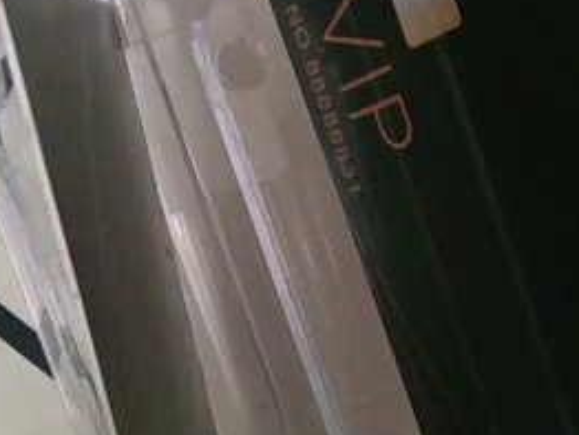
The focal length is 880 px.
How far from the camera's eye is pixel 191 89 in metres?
0.134

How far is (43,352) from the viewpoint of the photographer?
0.126 m

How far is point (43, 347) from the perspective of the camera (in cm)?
12.6

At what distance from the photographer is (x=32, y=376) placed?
12.5cm

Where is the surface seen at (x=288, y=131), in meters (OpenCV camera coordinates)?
(-0.001, -0.013, 0.135)

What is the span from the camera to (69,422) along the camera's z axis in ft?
0.414

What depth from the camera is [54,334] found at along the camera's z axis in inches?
4.97

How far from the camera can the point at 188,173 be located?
0.440 feet

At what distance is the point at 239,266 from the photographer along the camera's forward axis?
0.136m

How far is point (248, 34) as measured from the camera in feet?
0.442
